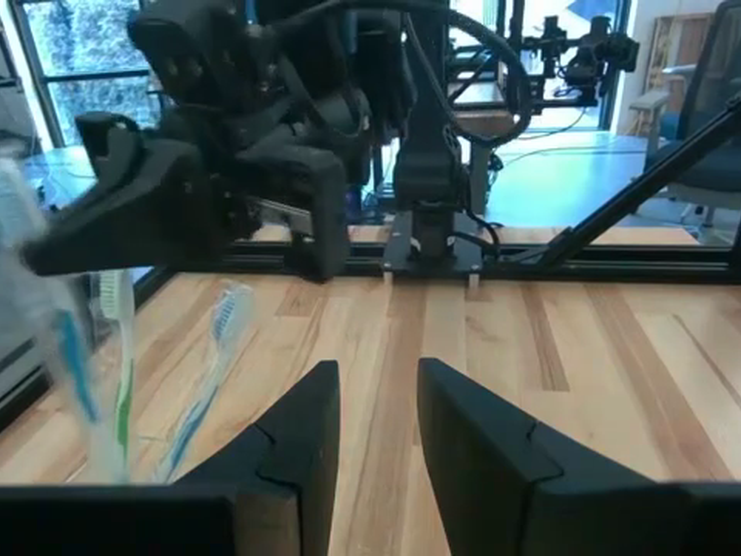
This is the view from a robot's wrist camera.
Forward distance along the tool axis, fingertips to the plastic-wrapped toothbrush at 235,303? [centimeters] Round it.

Close to 17 centimeters.

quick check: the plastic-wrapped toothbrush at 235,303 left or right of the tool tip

Left, no doubt.

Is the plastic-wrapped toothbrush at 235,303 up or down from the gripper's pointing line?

You'd move down.

